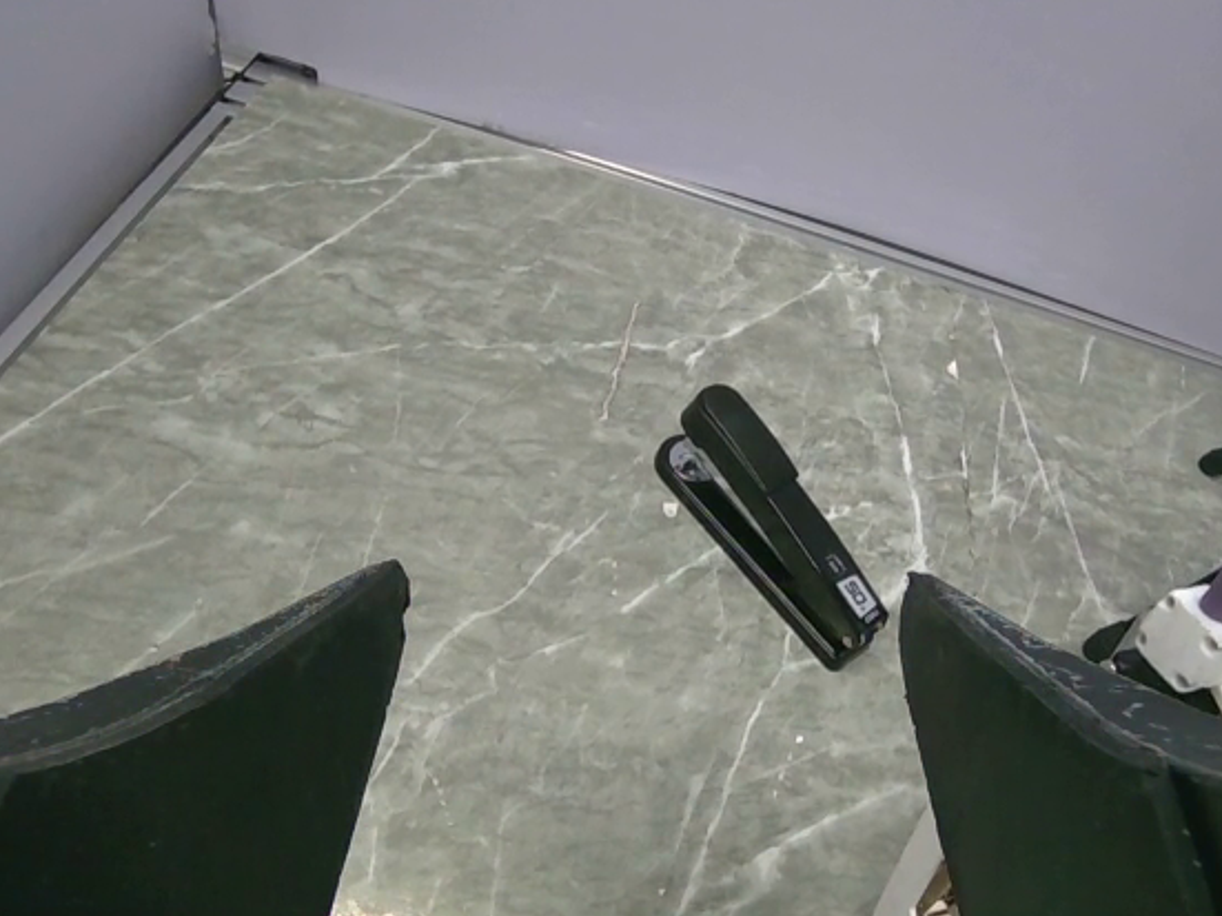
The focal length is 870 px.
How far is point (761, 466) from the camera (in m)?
0.426
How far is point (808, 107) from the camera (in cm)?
60.1
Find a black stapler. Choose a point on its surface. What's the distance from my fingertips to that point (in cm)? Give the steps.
Where the fingertips would meet: pixel (649, 590), depth ≈ 14.9 cm
Black stapler: pixel (728, 471), depth ≈ 43.4 cm
Forward = object depth - fingertip depth = 43.4 - 14.9 = 28.5 cm
Right of the fingertips ≈ 2.8 cm
Down from the fingertips ≈ -2.5 cm
Straight-line distance = √(forward² + right² + down²) = √(28.5² + 2.8² + (-2.5)²) = 28.7 cm
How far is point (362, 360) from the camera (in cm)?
46.7
